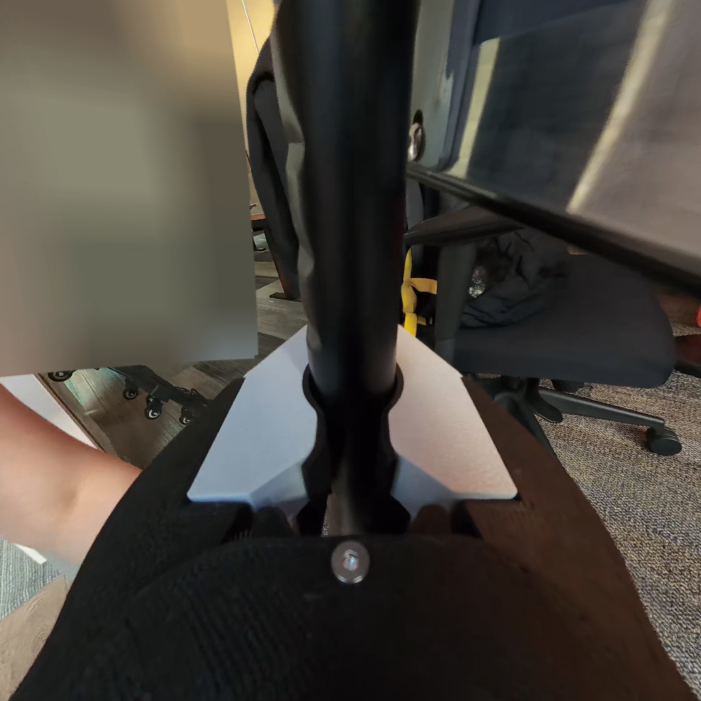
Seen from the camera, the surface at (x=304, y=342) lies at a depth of 0.110 m.
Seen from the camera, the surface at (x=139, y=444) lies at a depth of 1.352 m.
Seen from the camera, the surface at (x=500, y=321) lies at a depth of 0.573 m.
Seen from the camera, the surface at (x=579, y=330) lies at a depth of 0.525 m.
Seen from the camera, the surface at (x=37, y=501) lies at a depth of 0.226 m.
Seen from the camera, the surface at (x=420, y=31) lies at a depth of 0.061 m.
